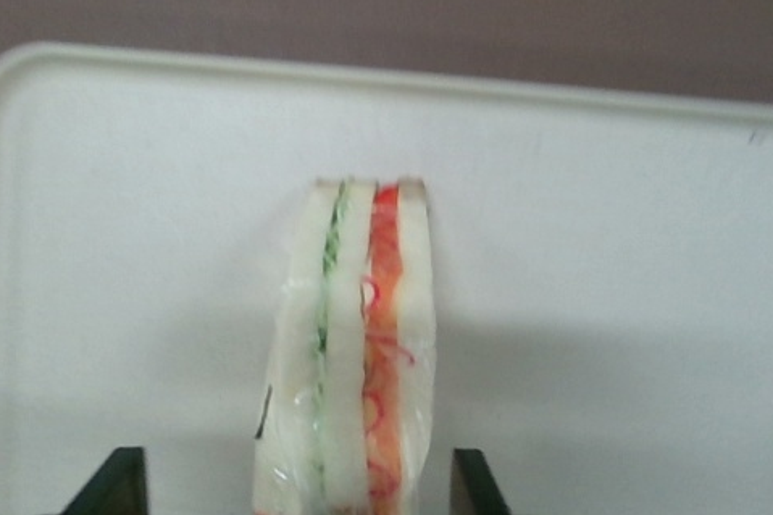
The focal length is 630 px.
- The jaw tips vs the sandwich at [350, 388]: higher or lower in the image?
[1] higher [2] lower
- 2
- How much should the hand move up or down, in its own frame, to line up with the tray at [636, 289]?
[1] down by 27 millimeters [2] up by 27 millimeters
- 2
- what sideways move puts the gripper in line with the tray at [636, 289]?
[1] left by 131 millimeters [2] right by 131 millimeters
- 2
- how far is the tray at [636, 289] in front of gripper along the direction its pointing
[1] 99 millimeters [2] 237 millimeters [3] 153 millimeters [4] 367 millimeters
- 1
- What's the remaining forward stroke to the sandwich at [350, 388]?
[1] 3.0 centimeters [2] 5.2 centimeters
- 1
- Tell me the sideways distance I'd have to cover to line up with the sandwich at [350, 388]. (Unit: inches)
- right by 0.5 inches
